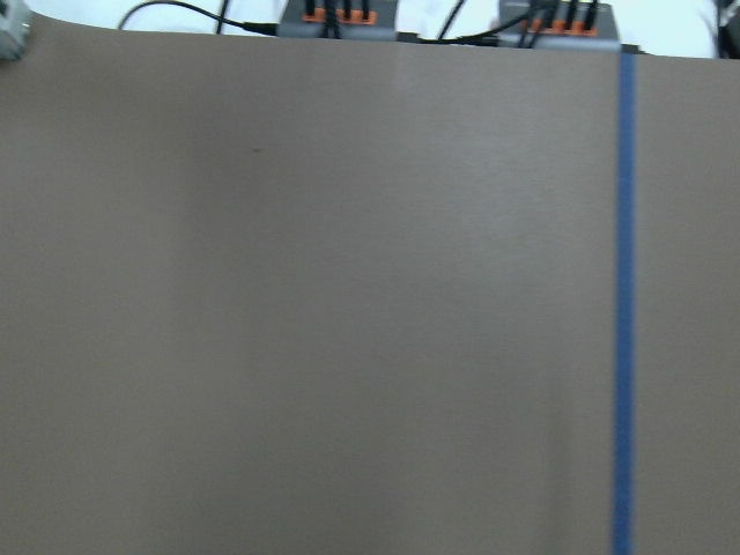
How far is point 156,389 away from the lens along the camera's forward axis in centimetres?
28.3

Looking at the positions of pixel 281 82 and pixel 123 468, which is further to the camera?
pixel 281 82

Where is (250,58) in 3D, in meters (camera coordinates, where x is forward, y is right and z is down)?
(0.337, -0.076, -0.137)

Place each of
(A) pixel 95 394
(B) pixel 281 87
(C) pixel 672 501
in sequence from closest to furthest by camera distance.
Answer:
(C) pixel 672 501 → (A) pixel 95 394 → (B) pixel 281 87

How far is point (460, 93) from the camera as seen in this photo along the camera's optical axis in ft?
1.072

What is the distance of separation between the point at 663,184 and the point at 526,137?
0.082m

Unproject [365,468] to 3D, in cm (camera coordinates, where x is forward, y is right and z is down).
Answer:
(26.9, -0.3, 9.7)

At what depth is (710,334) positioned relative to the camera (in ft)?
0.931

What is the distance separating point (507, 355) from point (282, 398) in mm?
120

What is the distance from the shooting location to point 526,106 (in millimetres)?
323

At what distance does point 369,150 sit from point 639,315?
0.581ft

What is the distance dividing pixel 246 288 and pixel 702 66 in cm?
30.6

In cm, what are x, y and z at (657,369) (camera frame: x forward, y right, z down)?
(28.0, 15.0, 4.9)

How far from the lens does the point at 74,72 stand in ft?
1.106

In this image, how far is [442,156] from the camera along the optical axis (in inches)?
12.45

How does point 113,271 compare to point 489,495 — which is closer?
point 489,495

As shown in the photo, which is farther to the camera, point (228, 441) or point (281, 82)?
point (281, 82)

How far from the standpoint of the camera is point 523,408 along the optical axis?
0.909ft

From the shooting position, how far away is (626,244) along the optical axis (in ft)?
0.980

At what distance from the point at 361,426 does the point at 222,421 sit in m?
0.072

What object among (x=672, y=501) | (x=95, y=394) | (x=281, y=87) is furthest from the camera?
(x=281, y=87)

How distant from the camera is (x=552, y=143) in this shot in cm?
31.6

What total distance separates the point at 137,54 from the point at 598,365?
33.3 cm
